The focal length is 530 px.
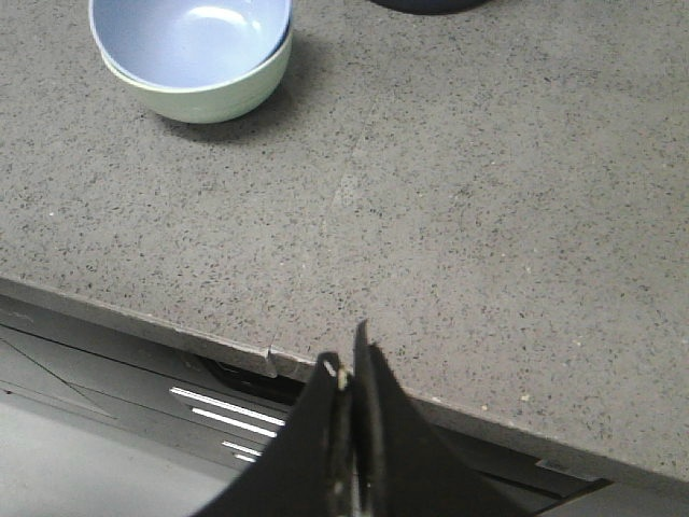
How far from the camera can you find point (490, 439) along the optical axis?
11.58 inches

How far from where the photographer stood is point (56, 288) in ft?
1.074

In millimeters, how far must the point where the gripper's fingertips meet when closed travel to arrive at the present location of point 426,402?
181

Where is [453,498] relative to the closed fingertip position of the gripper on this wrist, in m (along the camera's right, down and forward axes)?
(0.010, -0.002, -0.053)

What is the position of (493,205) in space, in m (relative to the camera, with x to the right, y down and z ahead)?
(0.101, -0.027, 0.352)

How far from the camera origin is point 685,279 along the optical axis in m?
0.318

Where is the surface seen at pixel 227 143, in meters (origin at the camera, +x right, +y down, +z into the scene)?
(-0.083, -0.075, 0.389)

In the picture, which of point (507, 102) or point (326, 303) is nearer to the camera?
point (326, 303)

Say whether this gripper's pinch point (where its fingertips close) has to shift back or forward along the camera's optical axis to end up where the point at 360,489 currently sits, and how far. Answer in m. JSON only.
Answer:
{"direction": "back", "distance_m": 0.018}

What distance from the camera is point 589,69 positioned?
1.380 feet

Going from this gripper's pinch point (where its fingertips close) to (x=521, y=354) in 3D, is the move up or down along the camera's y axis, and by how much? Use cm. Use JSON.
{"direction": "down", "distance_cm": 2.8}

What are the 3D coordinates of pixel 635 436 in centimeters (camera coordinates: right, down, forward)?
(14.9, 9.6, 27.1)

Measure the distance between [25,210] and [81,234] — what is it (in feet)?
0.156

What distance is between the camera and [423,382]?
0.948ft

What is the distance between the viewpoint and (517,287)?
1.044ft

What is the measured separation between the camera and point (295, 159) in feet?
1.243

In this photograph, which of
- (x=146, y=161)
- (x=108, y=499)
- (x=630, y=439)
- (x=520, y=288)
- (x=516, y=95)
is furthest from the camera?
(x=108, y=499)

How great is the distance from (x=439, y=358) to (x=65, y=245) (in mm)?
246

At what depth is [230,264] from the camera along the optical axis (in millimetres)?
333

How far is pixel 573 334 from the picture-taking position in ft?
0.988

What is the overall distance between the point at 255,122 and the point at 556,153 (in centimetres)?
21.9

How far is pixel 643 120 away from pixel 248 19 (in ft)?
0.999

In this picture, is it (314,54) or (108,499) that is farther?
(108,499)

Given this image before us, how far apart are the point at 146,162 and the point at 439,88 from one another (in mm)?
227

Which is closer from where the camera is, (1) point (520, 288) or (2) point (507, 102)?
(1) point (520, 288)

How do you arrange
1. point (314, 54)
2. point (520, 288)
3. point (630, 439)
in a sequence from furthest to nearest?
point (314, 54)
point (520, 288)
point (630, 439)

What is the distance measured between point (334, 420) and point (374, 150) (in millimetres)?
312
